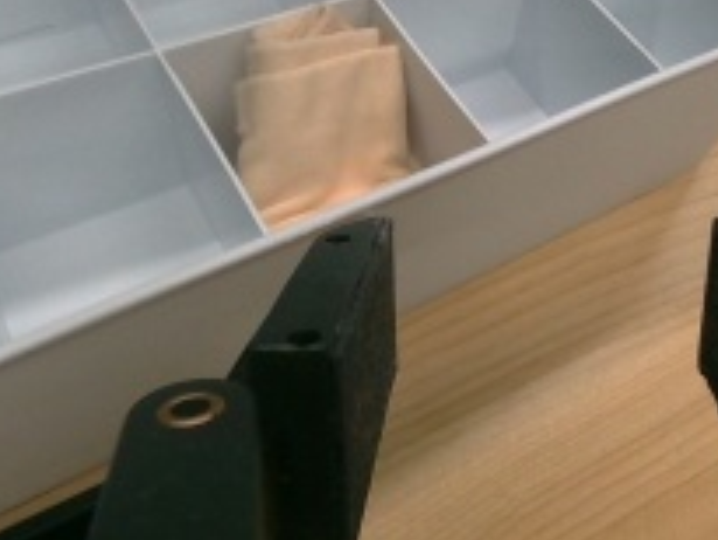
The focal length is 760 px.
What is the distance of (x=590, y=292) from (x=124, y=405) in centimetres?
13.8

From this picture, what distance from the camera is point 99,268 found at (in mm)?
231

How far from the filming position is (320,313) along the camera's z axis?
8.0 cm

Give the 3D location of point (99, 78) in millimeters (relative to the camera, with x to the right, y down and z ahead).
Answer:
(-63, -47, 198)

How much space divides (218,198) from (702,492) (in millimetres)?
155

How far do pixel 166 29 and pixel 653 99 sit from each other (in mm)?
178

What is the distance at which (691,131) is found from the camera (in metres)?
0.22

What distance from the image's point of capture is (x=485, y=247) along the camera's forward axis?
21.2 centimetres

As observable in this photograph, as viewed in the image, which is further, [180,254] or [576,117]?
[180,254]

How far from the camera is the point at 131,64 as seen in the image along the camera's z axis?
199 millimetres

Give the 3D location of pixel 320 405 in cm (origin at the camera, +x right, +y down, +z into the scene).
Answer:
(-0.3, 1.3, 7.5)

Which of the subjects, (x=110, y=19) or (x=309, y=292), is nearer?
(x=309, y=292)

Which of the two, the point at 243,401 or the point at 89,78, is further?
the point at 89,78

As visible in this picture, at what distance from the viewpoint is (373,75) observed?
0.21 meters

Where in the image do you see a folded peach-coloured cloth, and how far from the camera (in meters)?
(320, 113), 0.203 meters

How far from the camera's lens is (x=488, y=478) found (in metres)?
0.20

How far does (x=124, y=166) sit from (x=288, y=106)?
2.24 inches

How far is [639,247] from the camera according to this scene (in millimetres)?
243
